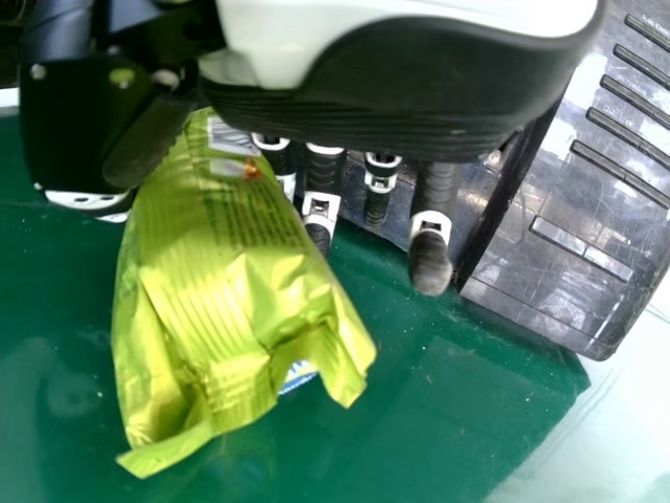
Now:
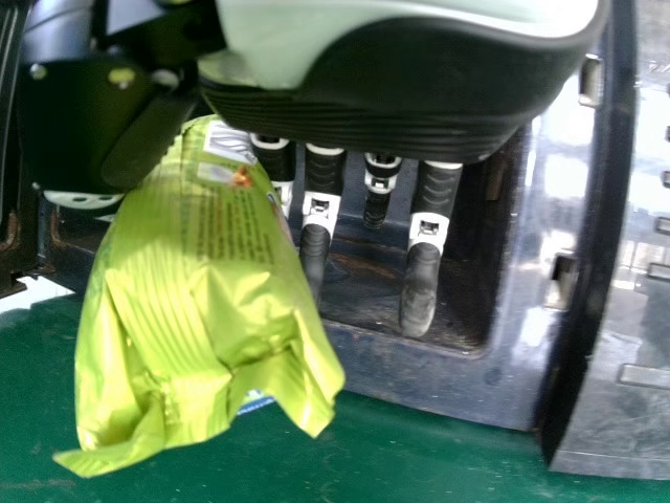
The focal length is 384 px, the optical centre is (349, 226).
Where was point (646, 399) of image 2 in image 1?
[552, 256]
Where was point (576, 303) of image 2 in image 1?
[511, 164]
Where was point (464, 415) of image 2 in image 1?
[399, 239]
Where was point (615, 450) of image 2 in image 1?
[517, 293]
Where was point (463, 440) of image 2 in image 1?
[394, 261]
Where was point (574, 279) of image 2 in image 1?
[514, 146]
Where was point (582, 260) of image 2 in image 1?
[524, 132]
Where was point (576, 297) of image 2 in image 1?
[512, 160]
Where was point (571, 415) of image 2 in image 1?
[485, 247]
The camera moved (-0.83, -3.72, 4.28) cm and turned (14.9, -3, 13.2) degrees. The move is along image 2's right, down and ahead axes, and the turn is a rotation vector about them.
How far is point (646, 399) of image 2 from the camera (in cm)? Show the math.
In image 1: (552, 256)
Lens distortion: too large to triangulate
Depth ≈ 11.5 cm
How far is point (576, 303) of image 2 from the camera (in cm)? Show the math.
In image 1: (511, 164)
Lens distortion: too large to triangulate
Depth ≈ 15.0 cm
